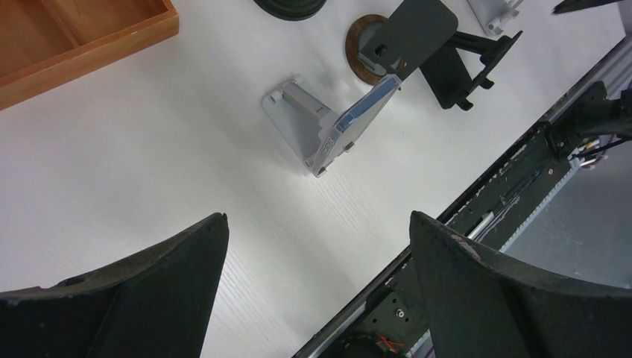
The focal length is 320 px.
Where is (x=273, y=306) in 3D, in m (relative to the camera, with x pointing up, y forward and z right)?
(-0.156, 0.396, -0.058)

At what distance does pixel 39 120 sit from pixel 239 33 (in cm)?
21.2

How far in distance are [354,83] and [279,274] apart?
0.264 m

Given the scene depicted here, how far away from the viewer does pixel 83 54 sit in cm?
26.7

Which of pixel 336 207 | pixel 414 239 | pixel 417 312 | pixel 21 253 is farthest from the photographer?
pixel 417 312

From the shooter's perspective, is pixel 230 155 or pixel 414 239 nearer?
pixel 414 239

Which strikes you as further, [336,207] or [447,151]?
[447,151]

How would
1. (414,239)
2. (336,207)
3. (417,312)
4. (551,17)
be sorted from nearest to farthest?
(414,239) < (336,207) < (417,312) < (551,17)

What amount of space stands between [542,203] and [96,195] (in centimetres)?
69.2

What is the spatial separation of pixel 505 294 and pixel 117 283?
3.45 inches

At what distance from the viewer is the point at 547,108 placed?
0.590 meters

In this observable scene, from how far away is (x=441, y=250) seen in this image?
109 mm

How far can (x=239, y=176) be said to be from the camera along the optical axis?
37.0cm

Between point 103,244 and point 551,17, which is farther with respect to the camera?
point 551,17

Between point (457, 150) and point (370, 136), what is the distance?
161 millimetres

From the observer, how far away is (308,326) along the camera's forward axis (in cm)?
41.6

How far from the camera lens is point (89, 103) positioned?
1.014 ft

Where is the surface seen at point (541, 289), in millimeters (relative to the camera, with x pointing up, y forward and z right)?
(-22, 64, 44)

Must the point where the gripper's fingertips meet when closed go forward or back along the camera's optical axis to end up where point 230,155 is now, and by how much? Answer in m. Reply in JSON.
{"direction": "forward", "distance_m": 0.216}

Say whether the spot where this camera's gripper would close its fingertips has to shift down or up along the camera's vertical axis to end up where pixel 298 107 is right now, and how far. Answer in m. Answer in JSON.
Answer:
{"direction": "up", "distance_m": 0.098}

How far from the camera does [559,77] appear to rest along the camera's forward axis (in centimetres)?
59.7

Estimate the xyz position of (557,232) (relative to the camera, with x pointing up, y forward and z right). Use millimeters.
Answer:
(-101, 614, 455)

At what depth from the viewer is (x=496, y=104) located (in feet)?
1.753

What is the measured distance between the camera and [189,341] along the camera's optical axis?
0.351ft

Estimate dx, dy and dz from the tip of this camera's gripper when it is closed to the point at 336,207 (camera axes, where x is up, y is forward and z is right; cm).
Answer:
(-1.8, 27.4, 2.2)

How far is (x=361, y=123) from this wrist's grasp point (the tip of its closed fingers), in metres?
0.167

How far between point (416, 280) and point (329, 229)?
168 mm
